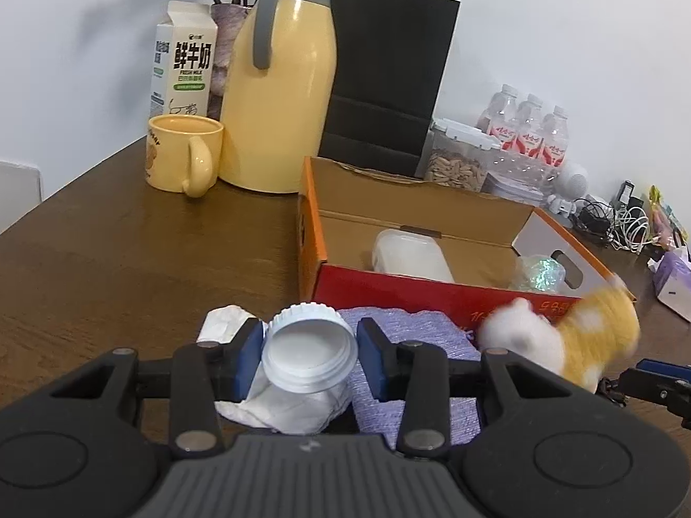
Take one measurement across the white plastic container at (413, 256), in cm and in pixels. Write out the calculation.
Physical size: about 6.9 cm
Edge pixels: (372, 249), (445, 259)
Size in pixels = sqrt((445 - 372)^2 + (259 - 249)^2) = 74 px
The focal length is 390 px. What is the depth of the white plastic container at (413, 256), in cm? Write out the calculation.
Depth = focal length * physical size / size in pixels = 390 * 6.9 / 74 = 36.4 cm
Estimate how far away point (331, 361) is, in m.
0.155
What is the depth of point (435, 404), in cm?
7.1
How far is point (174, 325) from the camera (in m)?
0.259
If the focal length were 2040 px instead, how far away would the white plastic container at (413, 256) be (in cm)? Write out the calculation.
Depth = focal length * physical size / size in pixels = 2040 * 6.9 / 74 = 190.2 cm
